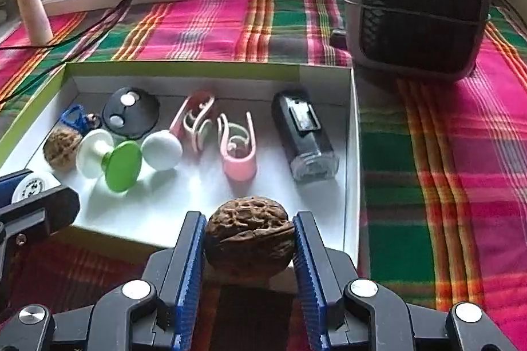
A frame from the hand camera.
Input: Would the brown walnut-like ball near 249,234 have to move leftward in the image to sit directly above or below the walnut near 62,143?
Output: yes
Input: Turned a quarter turn counterclockwise, would the brown walnut-like ball near 249,234 sit above the walnut near 62,143 in the picture?
Output: yes
Input: If the photo were rotated 90 degrees clockwise, which would be further right: the walnut near 62,143 or the brown walnut-like ball near 249,234?
Output: the walnut
Input: If the true camera distance of the walnut near 62,143 were mistakenly recorded as the distance of the brown walnut-like ball near 249,234, would the recorded value for the brown walnut-like ball near 249,234 be too high or too low?
Output: too high
Input: If objects in the photo were listed from top to bottom, which of the brown walnut-like ball near 249,234 or the walnut near 62,143 would come earlier?
Output: the walnut
